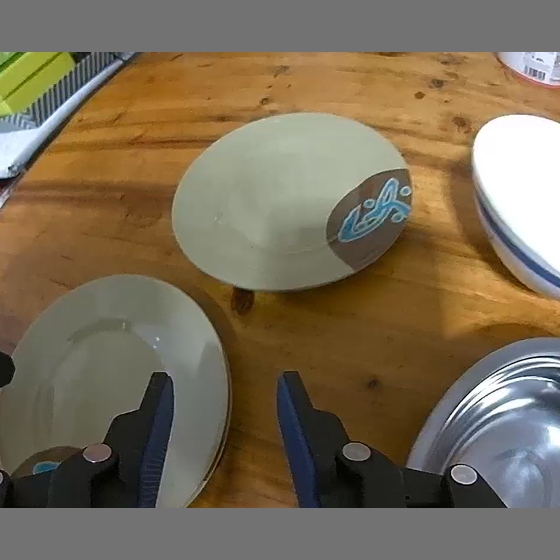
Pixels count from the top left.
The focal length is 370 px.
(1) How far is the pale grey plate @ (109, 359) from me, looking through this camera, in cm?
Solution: Roughly 18.9 cm.
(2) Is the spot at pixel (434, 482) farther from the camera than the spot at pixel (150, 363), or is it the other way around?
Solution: The spot at pixel (150, 363).
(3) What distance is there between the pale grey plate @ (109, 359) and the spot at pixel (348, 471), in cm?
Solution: Roughly 16.2 cm.
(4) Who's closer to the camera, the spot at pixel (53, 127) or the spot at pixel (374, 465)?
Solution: The spot at pixel (374, 465).
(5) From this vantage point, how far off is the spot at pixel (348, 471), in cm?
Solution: Roughly 7.2 cm.
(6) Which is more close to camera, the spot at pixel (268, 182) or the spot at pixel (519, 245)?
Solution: The spot at pixel (519, 245).
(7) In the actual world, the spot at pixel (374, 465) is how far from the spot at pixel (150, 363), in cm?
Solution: Roughly 14.4 cm.
